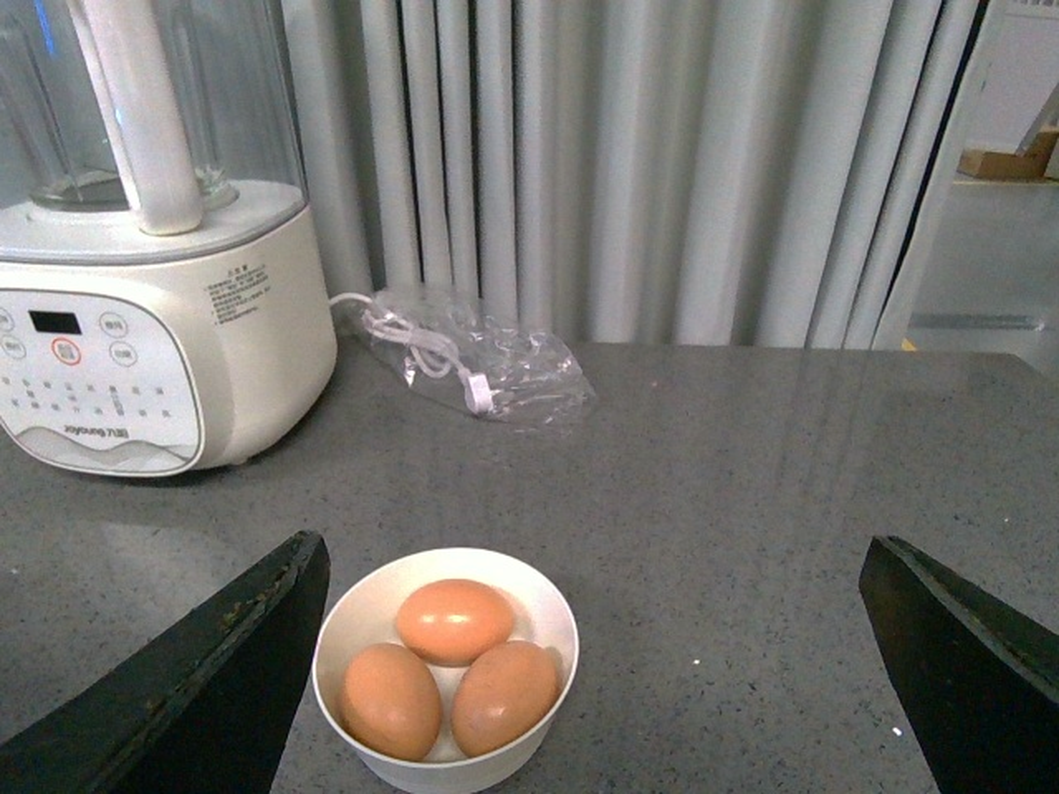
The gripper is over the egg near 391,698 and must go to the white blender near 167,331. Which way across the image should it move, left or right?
left

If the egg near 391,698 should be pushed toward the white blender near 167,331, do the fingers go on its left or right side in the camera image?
right

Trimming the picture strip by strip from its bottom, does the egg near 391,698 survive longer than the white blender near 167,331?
no

